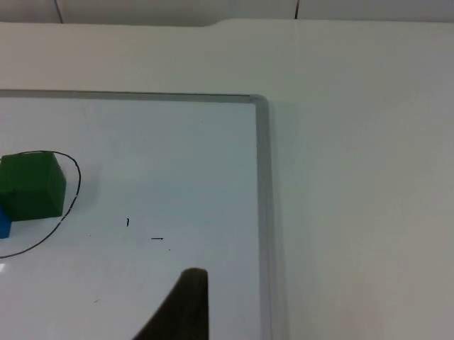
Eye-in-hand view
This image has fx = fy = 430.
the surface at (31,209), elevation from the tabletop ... 2.1 centimetres
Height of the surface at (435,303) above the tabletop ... 0.0 centimetres
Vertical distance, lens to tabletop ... 36.8 centimetres
